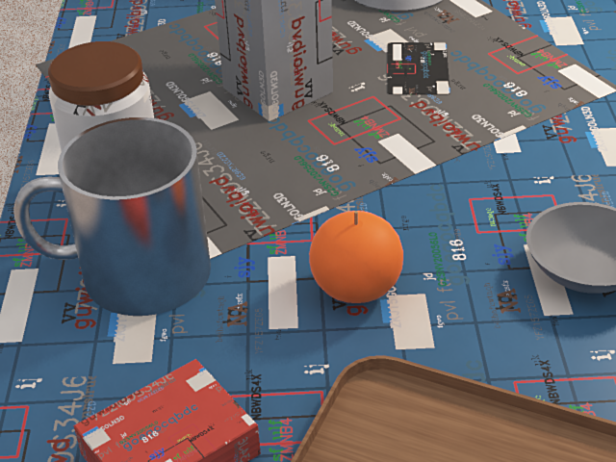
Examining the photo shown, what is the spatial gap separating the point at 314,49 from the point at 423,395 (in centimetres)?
34.5

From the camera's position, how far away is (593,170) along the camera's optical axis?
0.83 metres

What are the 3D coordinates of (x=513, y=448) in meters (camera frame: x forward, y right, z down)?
(0.629, 0.121, 0.128)

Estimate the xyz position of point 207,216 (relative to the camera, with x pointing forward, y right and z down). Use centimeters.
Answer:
(80.6, -7.6, -1.1)

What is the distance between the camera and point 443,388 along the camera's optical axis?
0.67 metres

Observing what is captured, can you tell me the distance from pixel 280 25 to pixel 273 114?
8.0 centimetres

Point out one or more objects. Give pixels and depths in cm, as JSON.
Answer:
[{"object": "card", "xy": [418, 68], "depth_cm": 95.3}, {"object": "mug", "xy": [129, 233], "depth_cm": 67.9}]

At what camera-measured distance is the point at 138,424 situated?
619mm

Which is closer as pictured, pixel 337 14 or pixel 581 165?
pixel 581 165

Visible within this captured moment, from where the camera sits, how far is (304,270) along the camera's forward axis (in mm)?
757

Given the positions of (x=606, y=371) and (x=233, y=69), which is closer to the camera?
(x=606, y=371)

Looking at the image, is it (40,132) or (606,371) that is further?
(40,132)

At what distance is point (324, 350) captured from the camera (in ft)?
2.29

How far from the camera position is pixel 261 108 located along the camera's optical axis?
2.949 ft

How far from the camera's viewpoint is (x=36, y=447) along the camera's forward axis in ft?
2.12

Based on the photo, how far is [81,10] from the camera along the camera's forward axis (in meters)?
1.06

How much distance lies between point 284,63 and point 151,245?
25.0 cm

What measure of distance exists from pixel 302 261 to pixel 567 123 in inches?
10.70
